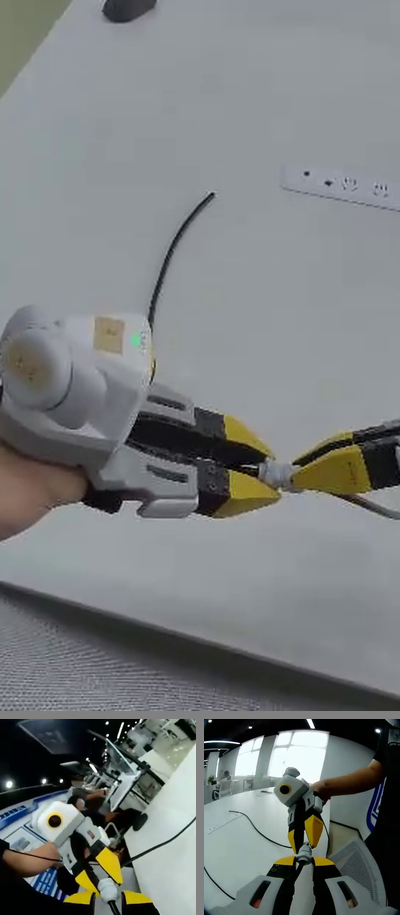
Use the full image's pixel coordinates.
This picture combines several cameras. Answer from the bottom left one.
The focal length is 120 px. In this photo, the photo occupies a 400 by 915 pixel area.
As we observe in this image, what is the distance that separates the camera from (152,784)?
2.34m

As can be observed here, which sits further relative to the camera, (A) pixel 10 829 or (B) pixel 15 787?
(B) pixel 15 787

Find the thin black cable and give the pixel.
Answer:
[115, 911]

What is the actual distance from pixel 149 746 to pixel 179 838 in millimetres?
5348

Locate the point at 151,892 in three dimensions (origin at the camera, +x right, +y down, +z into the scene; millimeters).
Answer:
(141, 193, 240)

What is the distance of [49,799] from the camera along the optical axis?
273.5 centimetres

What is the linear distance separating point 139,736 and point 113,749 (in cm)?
497.9

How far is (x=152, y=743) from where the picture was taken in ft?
13.46

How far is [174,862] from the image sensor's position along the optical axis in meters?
0.24

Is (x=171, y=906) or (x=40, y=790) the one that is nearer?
(x=171, y=906)

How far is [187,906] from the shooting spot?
129 mm

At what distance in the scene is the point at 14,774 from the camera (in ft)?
6.14

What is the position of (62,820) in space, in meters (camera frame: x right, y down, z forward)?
(-0.058, 0.004, 0.188)

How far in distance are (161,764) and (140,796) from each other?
0.75 metres

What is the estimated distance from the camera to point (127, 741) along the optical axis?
162.15 inches

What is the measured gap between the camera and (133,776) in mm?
608

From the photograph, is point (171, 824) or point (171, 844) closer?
point (171, 844)

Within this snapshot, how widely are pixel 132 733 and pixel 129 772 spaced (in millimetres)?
4882
